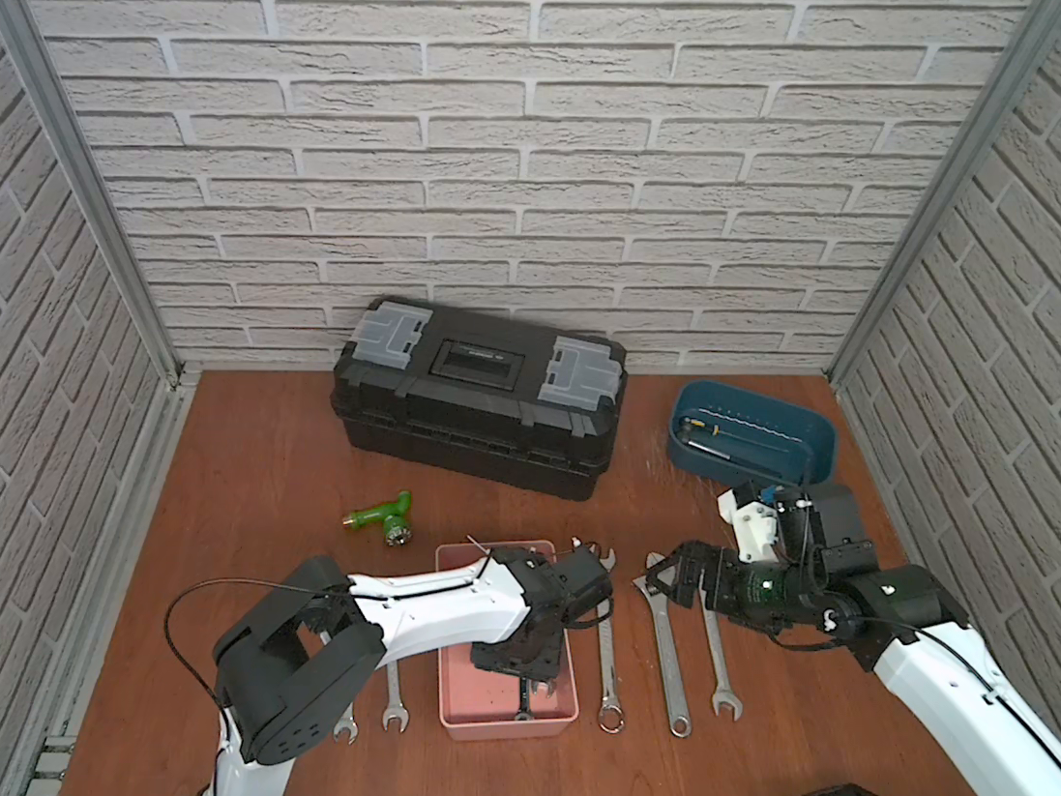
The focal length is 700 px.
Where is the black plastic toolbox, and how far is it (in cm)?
(420, 385), 97.2 cm
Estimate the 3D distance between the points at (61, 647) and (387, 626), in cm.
68.6
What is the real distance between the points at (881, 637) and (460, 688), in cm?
50.1
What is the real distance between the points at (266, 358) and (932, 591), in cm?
105.3
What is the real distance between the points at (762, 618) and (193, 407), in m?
0.93
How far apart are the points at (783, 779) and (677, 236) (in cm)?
74.9
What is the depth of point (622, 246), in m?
1.08
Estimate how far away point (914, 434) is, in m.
1.07
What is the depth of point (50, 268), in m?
0.92
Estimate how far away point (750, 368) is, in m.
1.27
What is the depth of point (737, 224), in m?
1.05
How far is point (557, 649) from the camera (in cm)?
80.4
